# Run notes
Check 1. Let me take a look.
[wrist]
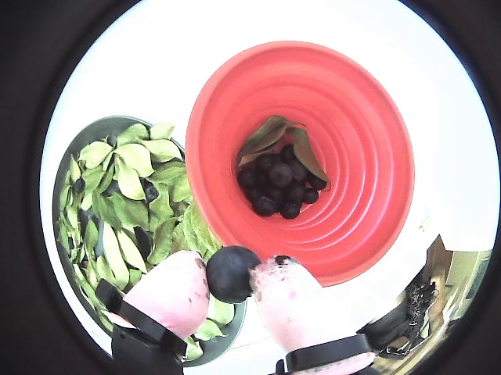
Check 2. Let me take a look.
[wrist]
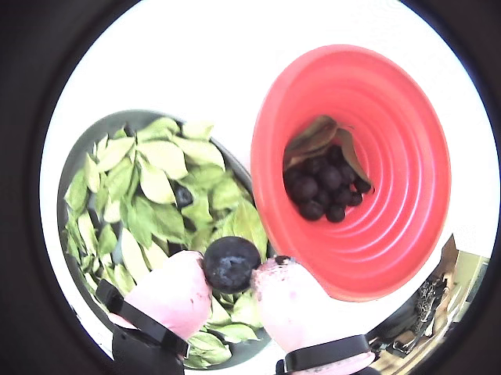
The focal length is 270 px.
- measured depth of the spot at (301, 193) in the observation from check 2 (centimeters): 17.3
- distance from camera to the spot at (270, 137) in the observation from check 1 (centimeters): 18.8
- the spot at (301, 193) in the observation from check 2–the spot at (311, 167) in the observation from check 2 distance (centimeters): 2.0
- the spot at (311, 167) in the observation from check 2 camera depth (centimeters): 17.8
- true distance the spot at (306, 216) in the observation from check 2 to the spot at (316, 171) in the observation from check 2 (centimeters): 3.1
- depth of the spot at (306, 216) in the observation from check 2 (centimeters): 17.5
